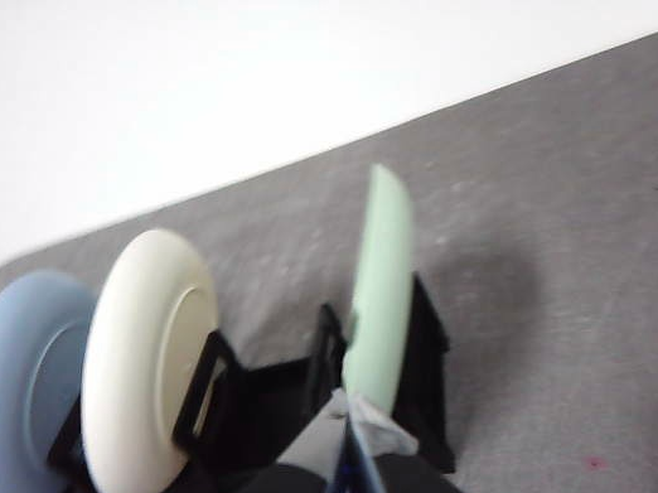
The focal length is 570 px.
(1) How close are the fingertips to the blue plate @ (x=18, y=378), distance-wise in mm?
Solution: 346 mm
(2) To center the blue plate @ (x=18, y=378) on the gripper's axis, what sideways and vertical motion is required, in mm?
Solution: left by 227 mm, then down by 120 mm
